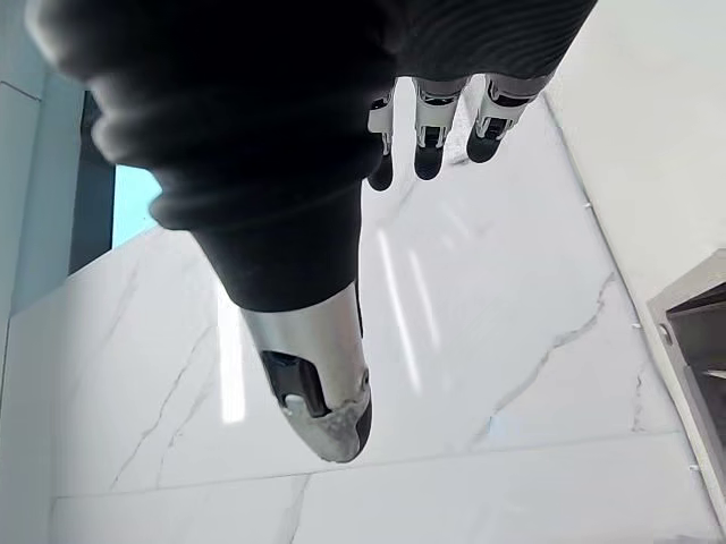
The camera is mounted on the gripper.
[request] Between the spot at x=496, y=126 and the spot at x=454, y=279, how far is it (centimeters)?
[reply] 52.9
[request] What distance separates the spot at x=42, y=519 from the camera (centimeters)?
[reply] 103.4
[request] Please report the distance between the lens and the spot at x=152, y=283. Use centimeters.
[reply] 99.1
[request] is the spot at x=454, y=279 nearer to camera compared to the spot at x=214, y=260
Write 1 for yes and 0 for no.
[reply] 0
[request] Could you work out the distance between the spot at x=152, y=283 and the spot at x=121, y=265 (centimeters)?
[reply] 19.0
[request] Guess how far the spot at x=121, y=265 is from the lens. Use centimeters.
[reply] 108.7
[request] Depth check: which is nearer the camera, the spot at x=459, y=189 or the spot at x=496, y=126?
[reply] spot at x=496, y=126
